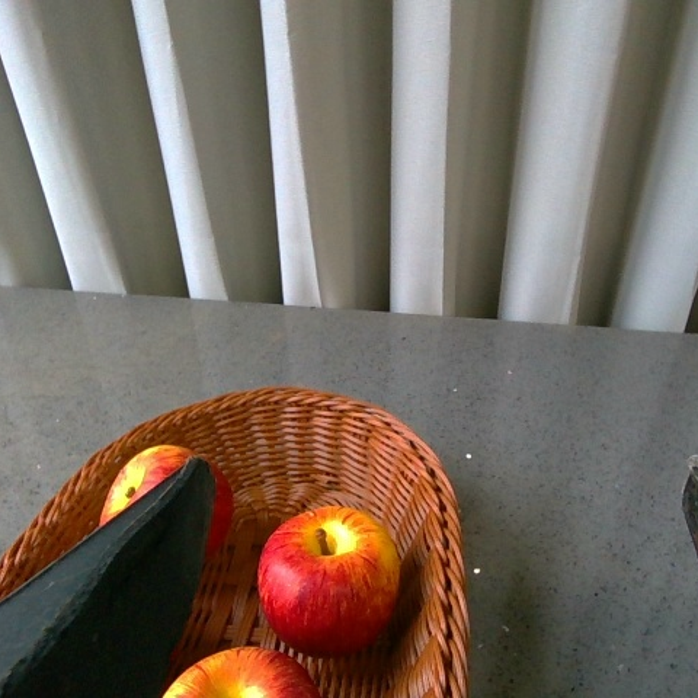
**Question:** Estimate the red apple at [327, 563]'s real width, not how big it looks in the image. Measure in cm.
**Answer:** 7.1 centimetres wide.

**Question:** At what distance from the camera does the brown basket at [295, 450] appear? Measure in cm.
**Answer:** Roughly 43.2 centimetres.

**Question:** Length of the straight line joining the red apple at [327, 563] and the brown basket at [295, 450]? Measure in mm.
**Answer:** Approximately 160 millimetres.

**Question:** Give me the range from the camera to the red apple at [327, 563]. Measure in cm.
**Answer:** 28.0 centimetres or so.

